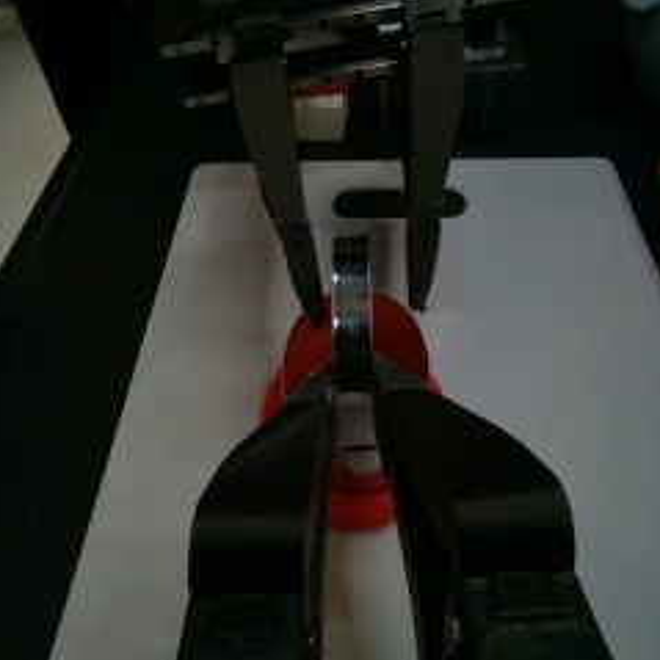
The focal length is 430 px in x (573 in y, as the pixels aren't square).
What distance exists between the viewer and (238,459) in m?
0.086

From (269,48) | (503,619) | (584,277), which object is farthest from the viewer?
(584,277)

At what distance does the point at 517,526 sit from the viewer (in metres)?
0.070

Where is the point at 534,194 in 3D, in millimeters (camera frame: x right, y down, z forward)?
(132, -66, 277)

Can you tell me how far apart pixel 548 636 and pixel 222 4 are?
179mm

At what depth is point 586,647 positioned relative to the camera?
63 mm

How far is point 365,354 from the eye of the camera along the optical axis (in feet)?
0.420

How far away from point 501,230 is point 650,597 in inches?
6.25

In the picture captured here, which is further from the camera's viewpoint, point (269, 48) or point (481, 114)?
point (481, 114)

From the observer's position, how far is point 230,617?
0.225 feet

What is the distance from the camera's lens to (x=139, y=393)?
218 millimetres

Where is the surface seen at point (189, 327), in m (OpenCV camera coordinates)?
(-0.077, -0.001, 0.236)

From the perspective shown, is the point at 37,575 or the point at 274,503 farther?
the point at 37,575

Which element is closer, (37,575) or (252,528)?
(252,528)

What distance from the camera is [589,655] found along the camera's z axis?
0.205 feet

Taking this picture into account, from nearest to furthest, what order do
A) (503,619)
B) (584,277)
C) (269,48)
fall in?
(503,619)
(269,48)
(584,277)

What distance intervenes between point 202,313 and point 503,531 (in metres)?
0.200

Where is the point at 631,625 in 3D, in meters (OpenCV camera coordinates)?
(0.112, 0.082, 0.159)

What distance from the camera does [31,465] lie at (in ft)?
0.665

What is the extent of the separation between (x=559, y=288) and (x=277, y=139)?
6.61 inches

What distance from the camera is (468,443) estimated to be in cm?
8.7

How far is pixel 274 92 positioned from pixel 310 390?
0.323 feet
